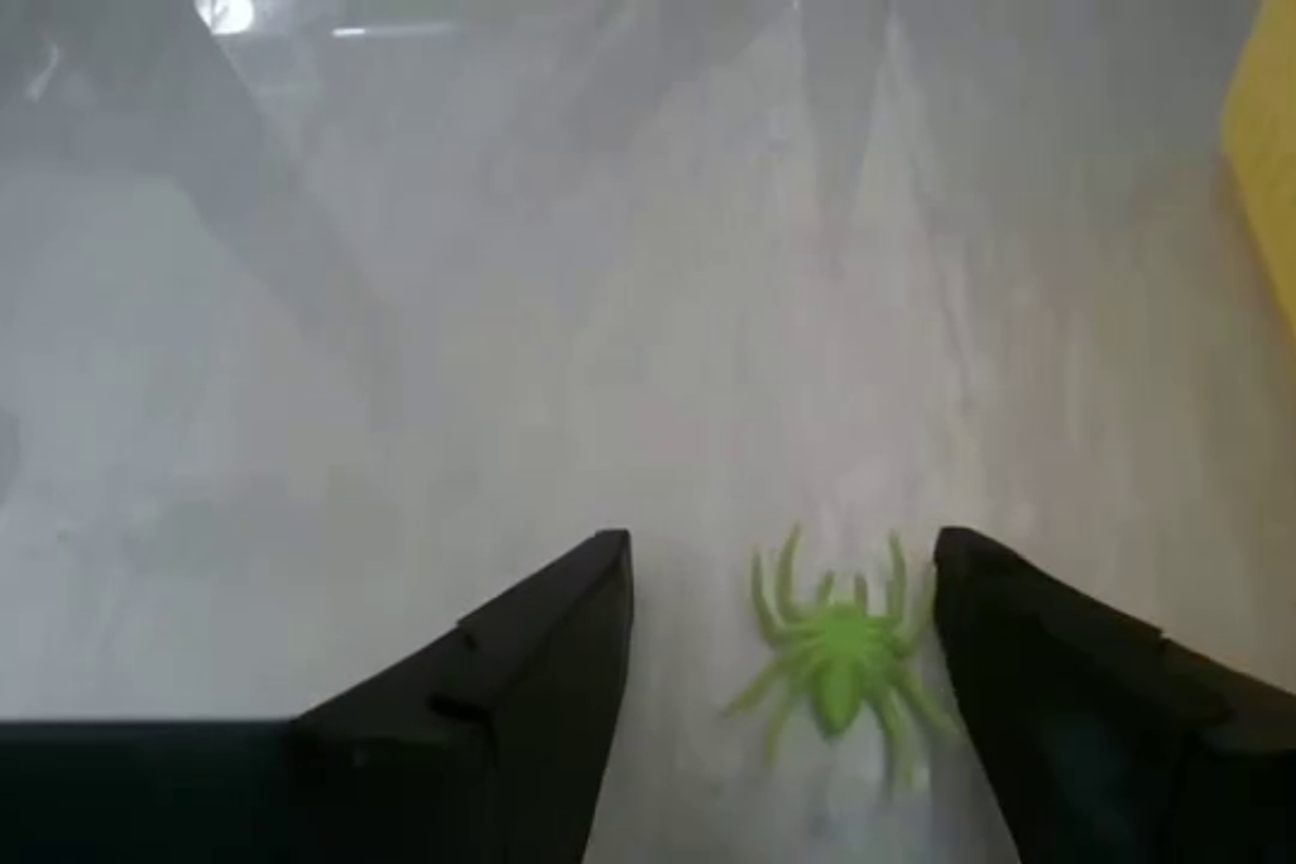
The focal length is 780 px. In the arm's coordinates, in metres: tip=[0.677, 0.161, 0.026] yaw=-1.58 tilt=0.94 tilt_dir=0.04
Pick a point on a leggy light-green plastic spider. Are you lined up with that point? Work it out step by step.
Leggy light-green plastic spider: at (838, 666)
Where the gripper would land if lowered straight down: (799, 580)
Gap right in the picture ~ 0.005 m
Gap up in the picture ~ -0.012 m
Picture right, in the arm's axes = (cos(yaw), sin(yaw)) = (cos(-1.58), sin(-1.58)) = (-0.009, -1.000)
Picture up, in the arm's axes = (-sin(yaw), cos(yaw)) = (1.000, -0.009)
Move = gap right * picture right + gap up * picture up = 0.005 * (-0.009, -1.000) + (-0.012) * (1.000, -0.009) = (-0.012, -0.005) m
New position = tip + move = (0.677, 0.161) + (-0.012, -0.005) = (0.665, 0.156) m
Distance to move = sqrt((-0.012)**2 + (-0.005)**2) = 0.013 m
Lined up (within 0.02 m)? 0.013 < 0.02, so yes
